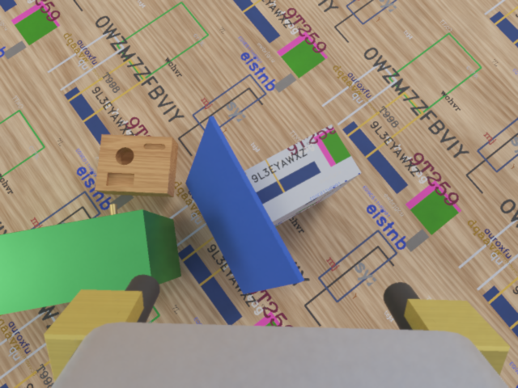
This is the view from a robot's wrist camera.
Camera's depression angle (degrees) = 81
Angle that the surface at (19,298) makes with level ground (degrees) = 0
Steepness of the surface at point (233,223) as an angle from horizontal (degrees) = 68
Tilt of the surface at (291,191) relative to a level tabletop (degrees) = 0
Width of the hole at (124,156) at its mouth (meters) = 0.02
